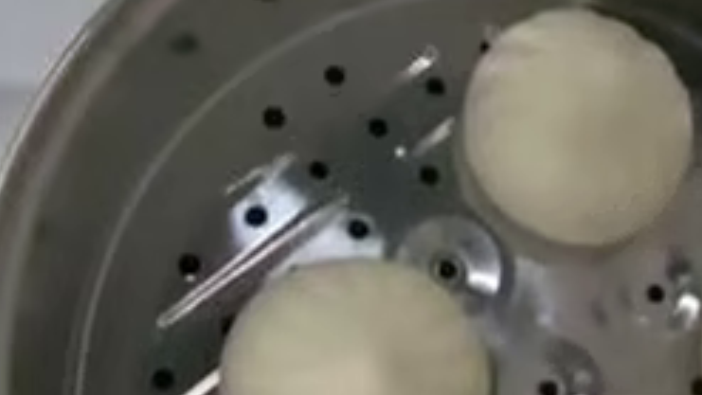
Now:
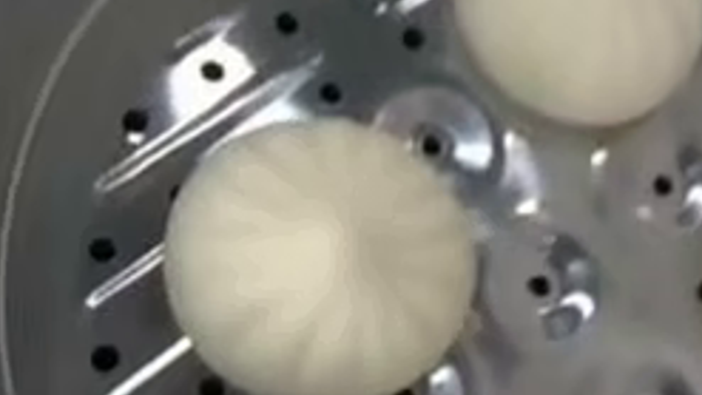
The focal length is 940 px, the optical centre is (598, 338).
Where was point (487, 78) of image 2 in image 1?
[495, 208]
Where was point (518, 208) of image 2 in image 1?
[527, 320]
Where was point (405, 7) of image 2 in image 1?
[420, 149]
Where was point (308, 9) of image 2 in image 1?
[336, 157]
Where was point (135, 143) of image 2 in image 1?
[190, 283]
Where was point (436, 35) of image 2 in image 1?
[449, 173]
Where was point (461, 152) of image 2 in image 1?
[474, 276]
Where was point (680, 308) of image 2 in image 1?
out of view
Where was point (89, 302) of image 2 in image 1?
out of view
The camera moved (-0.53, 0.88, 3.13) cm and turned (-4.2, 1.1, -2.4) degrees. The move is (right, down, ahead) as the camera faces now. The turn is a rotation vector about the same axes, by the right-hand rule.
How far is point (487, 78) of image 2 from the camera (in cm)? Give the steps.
Match in image 1: (495, 208)
Lens distortion: small
Corrected for the turn = (495, 208) rotated by (4.2, -1.1, 2.4) degrees = (482, 132)
Shift in y = 132 − 78 = 54 px
Pixels from centre = 132 − 338 = -206 px
Depth = (focal length × move down − pixels from centre × move ahead) / shift = (940 × 0.88 − (-206) × 3.13) / 54 = (827.2 − (-644.78)) / 54 = 1471.98 / 54 = 27.3 cm
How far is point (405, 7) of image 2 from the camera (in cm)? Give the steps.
Match in image 1: (420, 149)
Lens distortion: small
Corrected for the turn = (420, 149) rotated by (4.2, -1.1, 2.4) degrees = (408, 67)
Shift in y = 67 − 7 = 60 px
Pixels from centre = 67 − 338 = -271 px
Depth = (focal length × move down − pixels from centre × move ahead) / shift = (940 × 0.88 − (-271) × 3.13) / 60 = (827.2 − (-848.23)) / 60 = 1675.43 / 60 = 27.9 cm
